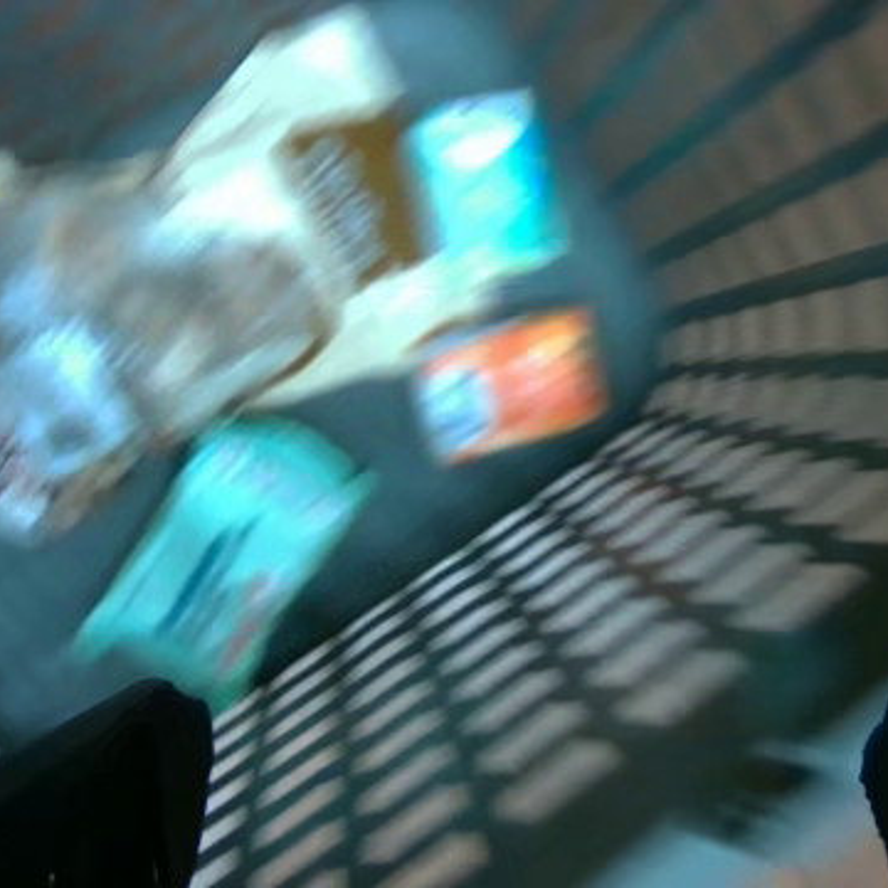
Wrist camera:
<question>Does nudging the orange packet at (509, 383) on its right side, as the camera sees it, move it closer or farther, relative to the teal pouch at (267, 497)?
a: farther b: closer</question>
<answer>b</answer>
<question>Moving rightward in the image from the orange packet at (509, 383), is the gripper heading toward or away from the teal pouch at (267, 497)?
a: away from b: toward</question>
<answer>a</answer>
